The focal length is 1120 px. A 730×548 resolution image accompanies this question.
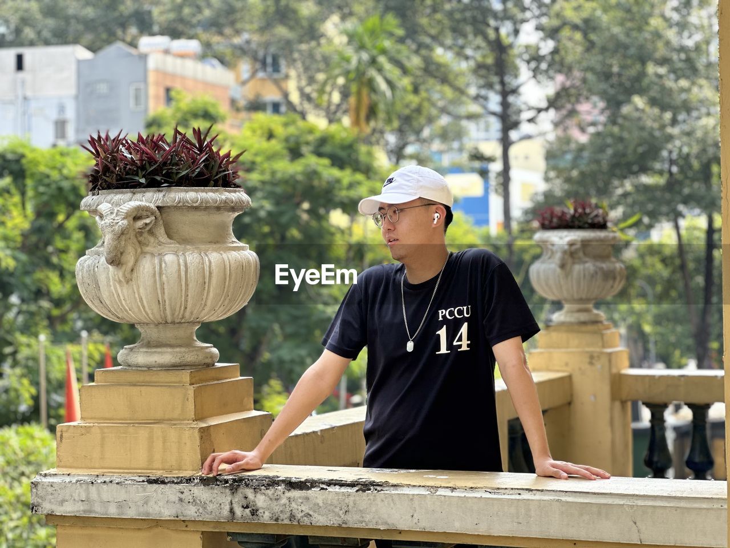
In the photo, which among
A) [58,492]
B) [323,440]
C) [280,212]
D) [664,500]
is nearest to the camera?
[664,500]

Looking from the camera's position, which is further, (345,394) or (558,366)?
(345,394)

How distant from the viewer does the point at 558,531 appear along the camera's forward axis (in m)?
2.62

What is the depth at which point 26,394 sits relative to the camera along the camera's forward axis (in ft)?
89.0

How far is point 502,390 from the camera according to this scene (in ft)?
16.9

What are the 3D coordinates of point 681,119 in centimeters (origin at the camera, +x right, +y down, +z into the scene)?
(1075, -524, 3797)

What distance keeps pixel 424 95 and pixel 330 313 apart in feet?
53.9

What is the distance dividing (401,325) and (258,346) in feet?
95.6

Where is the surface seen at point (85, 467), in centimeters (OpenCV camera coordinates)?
(-77, 53, 309)

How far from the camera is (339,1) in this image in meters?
44.6

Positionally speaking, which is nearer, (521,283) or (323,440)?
(323,440)

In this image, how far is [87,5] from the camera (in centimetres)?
4712

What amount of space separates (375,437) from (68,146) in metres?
37.3

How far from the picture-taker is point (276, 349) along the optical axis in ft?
102

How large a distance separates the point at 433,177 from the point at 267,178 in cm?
2783

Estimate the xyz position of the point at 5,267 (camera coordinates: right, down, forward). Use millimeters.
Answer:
(-9042, -165, 28094)

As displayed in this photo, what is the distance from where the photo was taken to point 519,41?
140 feet

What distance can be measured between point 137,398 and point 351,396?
116ft

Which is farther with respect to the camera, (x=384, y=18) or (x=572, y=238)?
(x=384, y=18)

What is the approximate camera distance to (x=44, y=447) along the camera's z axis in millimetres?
16047

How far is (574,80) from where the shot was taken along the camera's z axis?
41.4m

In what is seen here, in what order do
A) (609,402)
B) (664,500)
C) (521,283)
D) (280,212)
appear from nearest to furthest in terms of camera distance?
(664,500), (609,402), (280,212), (521,283)

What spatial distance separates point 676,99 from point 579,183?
14.0ft
